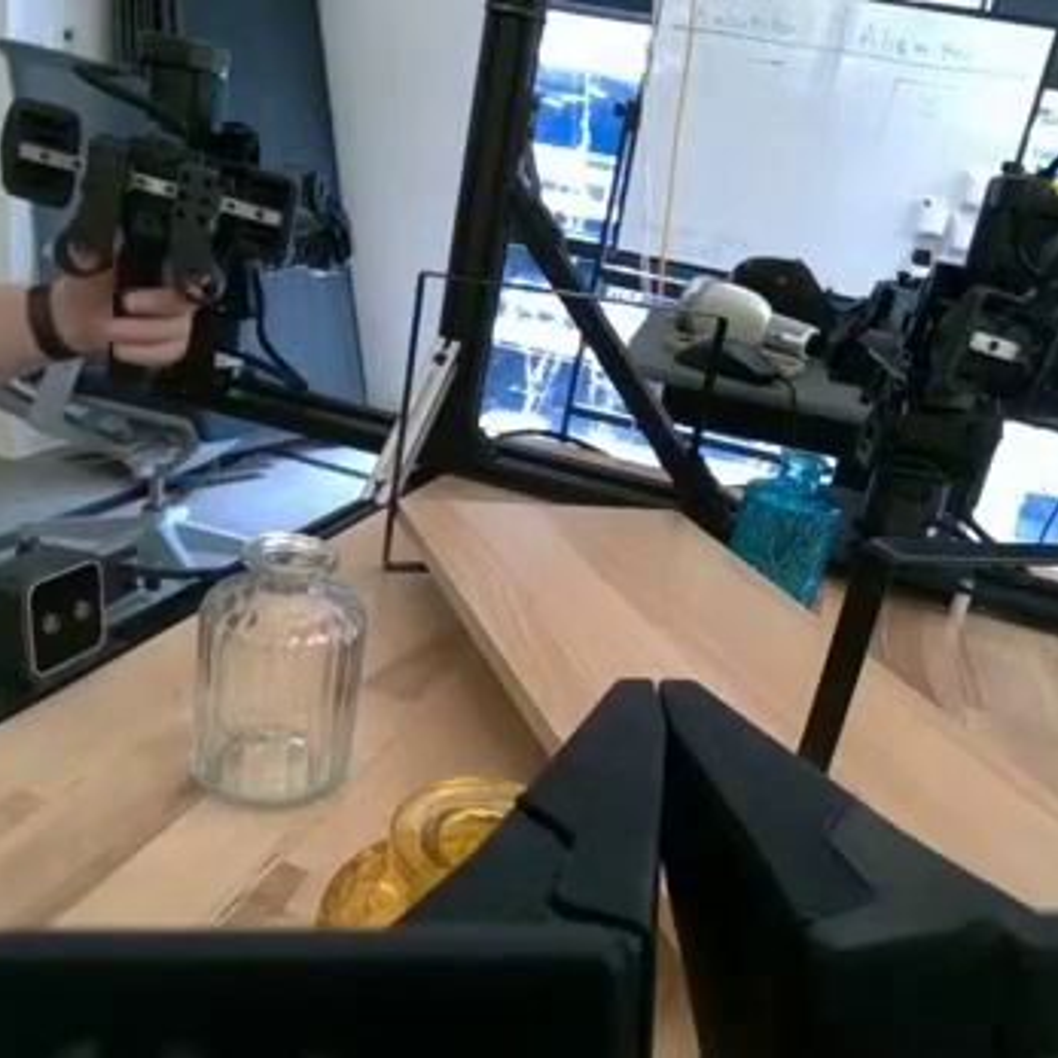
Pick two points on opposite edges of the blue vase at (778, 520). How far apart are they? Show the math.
True size ~ 6.0 cm
Opposite edges: (743, 509), (833, 538)
Size in the image = sqrt((833 - 743)**2 + (538 - 509)**2) = 95 px
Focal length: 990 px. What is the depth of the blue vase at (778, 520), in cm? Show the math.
Distance from the camera = focal length * true size / size in the image = 990 * 6.0 / 95 = 62.5 cm
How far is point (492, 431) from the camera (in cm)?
87.6
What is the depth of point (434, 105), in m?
3.350
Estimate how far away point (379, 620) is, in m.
0.543
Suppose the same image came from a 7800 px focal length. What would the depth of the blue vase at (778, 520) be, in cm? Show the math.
Distance from the camera = focal length * true size / size in the image = 7800 * 6.0 / 95 = 492.6 cm
